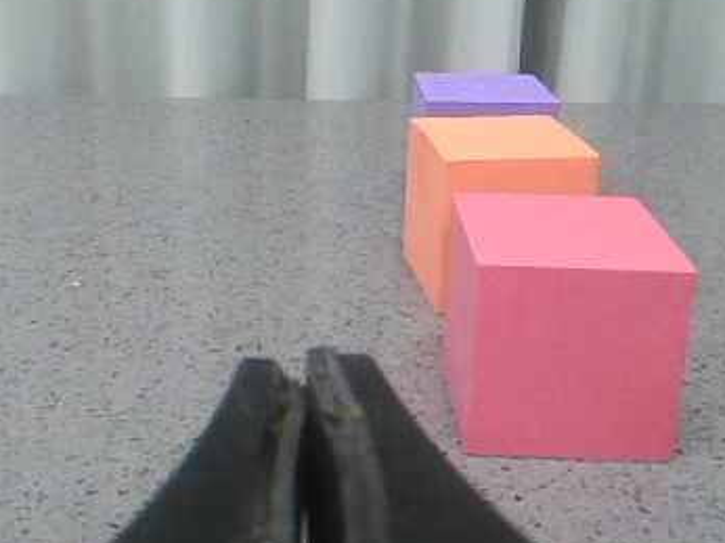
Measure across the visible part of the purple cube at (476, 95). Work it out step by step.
Actual size ~ 6.4 cm
Endpoints: (413, 95), (554, 95)
Size in the image = 554 - 413 = 141 px
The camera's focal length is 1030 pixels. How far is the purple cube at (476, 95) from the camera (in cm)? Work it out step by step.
Distance from the camera = focal length * actual size / size in the image = 1030 * 6.4 / 141 = 46.8 cm
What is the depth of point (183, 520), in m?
0.08
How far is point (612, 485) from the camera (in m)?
0.29
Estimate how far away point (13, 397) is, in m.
0.33
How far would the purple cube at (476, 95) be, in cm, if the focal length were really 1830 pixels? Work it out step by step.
Distance from the camera = focal length * actual size / size in the image = 1830 * 6.4 / 141 = 83.1 cm
